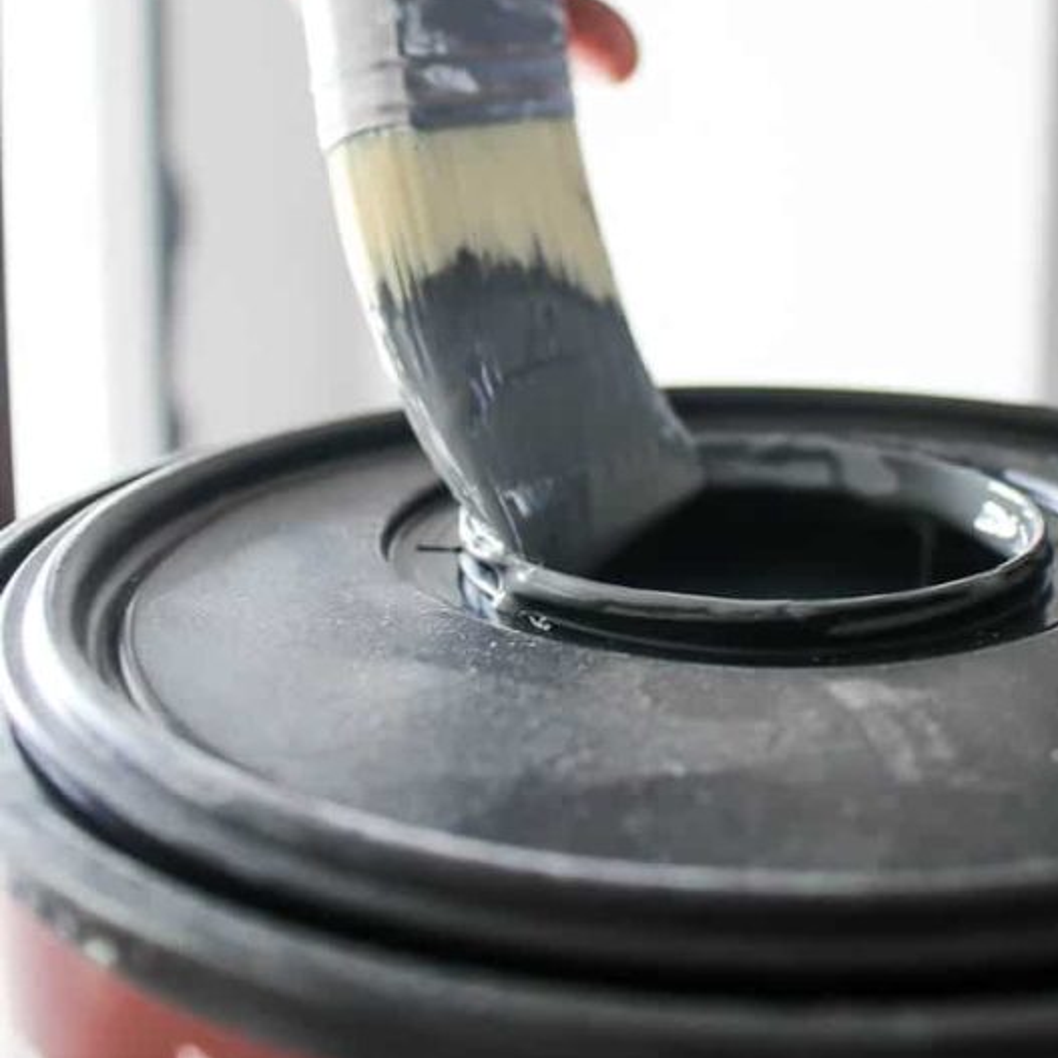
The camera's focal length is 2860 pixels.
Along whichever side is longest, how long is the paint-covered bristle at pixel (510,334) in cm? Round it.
I'd guess 7 cm.
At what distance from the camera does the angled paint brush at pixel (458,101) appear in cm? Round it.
40 cm from the camera.
